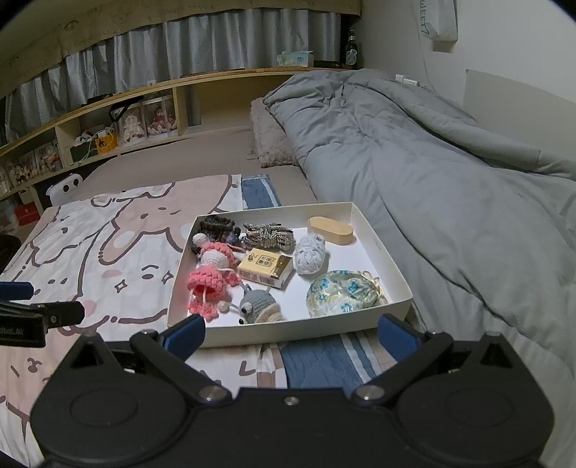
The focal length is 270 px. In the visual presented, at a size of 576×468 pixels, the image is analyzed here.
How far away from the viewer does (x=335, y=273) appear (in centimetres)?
38.1

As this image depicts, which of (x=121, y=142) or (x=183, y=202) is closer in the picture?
(x=183, y=202)

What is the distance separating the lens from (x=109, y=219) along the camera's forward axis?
0.593 meters

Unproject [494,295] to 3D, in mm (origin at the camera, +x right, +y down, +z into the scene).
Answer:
(228, 52, 240)

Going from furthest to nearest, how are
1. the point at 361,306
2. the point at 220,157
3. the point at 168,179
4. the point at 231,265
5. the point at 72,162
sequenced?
the point at 72,162
the point at 220,157
the point at 168,179
the point at 231,265
the point at 361,306

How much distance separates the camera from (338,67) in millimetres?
1153

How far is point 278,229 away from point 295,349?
22.0 centimetres

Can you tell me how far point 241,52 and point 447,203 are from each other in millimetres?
1385

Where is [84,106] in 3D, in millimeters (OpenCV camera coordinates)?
(-1039, -711, 874)

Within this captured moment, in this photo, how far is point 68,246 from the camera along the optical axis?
0.495 metres

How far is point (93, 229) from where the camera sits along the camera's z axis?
0.557 metres

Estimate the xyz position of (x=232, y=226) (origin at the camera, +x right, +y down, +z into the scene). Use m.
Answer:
(-0.110, -0.041, 0.469)

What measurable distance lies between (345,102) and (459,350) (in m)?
0.922

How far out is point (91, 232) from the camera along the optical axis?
547mm

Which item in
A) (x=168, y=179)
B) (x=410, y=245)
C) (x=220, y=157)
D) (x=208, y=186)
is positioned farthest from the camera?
(x=220, y=157)

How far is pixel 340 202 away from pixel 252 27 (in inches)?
50.62

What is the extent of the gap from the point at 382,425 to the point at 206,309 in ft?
1.132

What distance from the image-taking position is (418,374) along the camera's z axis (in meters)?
0.062

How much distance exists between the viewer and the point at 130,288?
0.412 meters

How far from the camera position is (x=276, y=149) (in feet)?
2.868

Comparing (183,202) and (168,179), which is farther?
(168,179)

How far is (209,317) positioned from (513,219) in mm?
479

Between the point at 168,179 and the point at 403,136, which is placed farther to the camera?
the point at 168,179
